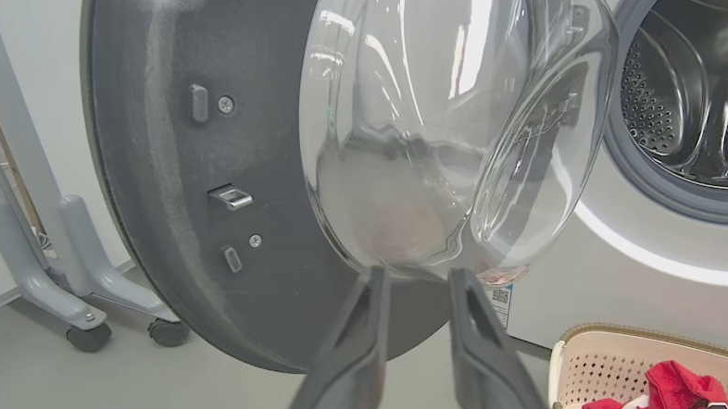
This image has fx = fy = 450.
What's the camera depth reading for the pale grey metal stand near (32,251)?

79.4 centimeters

From the camera, how far is the spot at pixel (20,327)?

81.8 centimeters

From this vantage point, how far off is the spot at pixel (538,365)?

66.3 centimeters

Ranking the spot at pixel (145,210) and the spot at pixel (405,80) by distance from the camera, which comes out farther?

the spot at pixel (405,80)

please estimate depth for the spot at pixel (558,259)

59.7 centimeters

